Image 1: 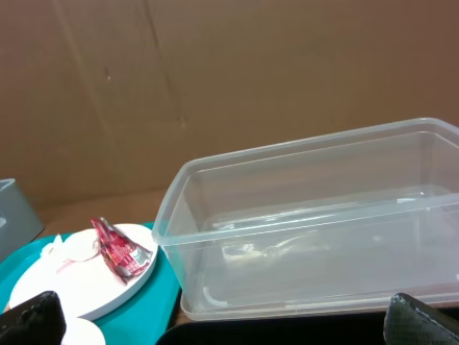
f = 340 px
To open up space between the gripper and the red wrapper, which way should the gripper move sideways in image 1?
right
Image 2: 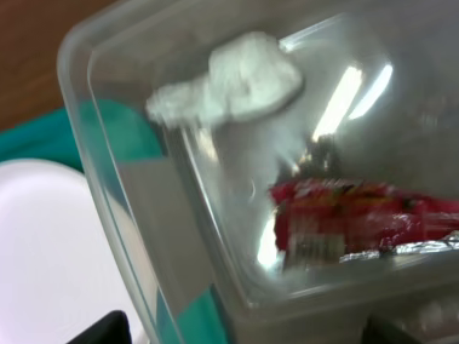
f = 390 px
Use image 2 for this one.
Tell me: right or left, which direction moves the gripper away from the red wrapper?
left
